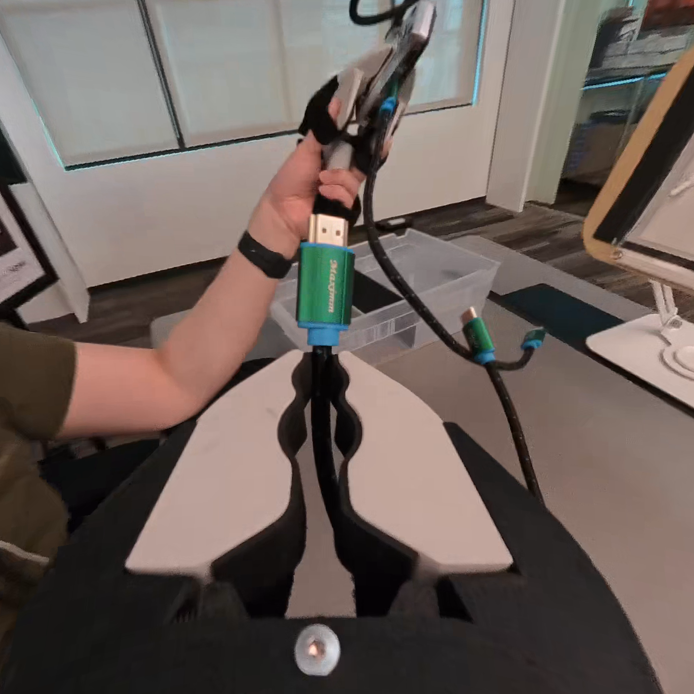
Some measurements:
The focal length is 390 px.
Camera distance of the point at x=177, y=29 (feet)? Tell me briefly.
Close to 7.6 ft.
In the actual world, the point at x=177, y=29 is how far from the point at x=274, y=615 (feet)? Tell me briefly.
roughly 9.8 ft
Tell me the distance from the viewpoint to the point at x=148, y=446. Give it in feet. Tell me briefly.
1.9 ft or so.
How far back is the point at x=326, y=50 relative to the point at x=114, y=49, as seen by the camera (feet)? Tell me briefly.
Just about 1.6 ft.
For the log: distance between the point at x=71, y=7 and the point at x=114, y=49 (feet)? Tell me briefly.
Looks like 0.7 ft.
